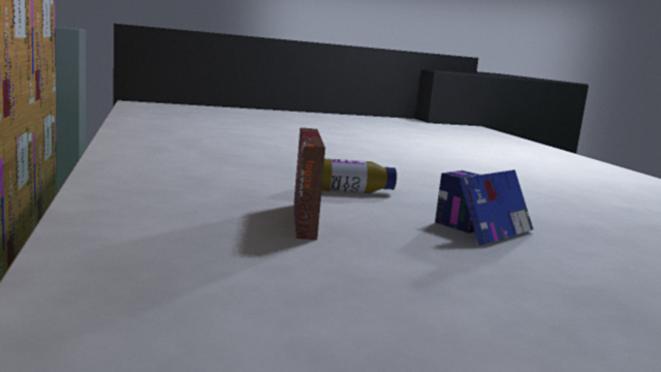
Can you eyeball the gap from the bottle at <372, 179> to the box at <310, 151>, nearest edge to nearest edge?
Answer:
around 2.6 inches
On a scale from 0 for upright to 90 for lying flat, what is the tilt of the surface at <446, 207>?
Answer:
around 0 deg
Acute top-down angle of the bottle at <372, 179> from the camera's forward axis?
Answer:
around 81 deg
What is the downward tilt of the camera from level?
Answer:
around 13 deg
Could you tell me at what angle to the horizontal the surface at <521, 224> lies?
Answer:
around 62 deg
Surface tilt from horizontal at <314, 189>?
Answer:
around 90 deg
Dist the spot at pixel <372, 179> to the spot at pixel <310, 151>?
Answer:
around 9.0 inches
